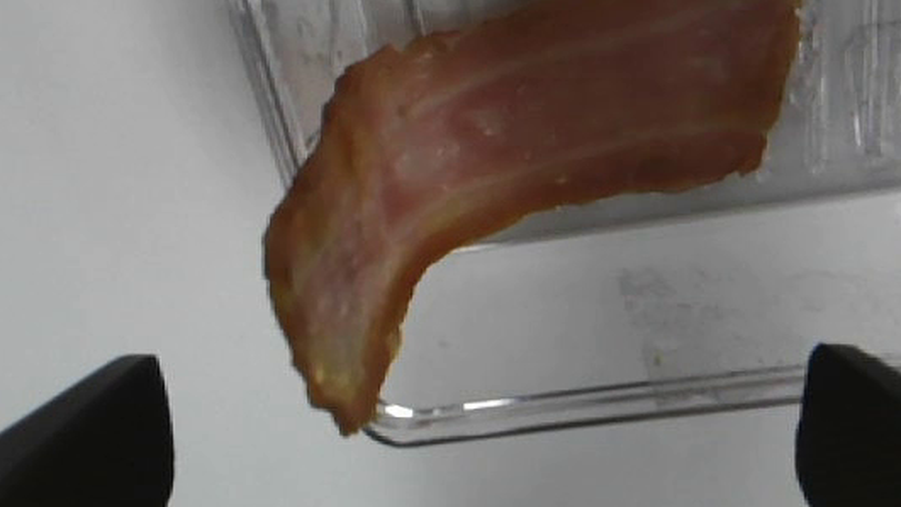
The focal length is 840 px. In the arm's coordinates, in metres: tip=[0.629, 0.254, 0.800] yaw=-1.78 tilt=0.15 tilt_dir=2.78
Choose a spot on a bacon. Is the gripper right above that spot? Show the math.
Bacon: pixel (538, 144)
Going straight down, the gripper lands at: (487, 209)
Gap right in the image: about 0.009 m
Gap up in the image: about 0.013 m
Image right, in the arm's axes = (cos(yaw), sin(yaw)) = (cos(-1.78), sin(-1.78)) = (-0.208, -0.978)
Image up, in the arm's axes = (-sin(yaw), cos(yaw)) = (0.978, -0.208)
Move = gap right * image right + gap up * image up = 0.009 * (-0.208, -0.978) + 0.013 * (0.978, -0.208) = (0.011, -0.012) m
Target = tip + move = (0.629, 0.254) + (0.011, -0.012) = (0.640, 0.242) m
Length of the move = sqrt(0.011^2 + (-0.012)^2) = 0.016 m
Lined up (within 0.02 m)? 0.016 < 0.02, so yes
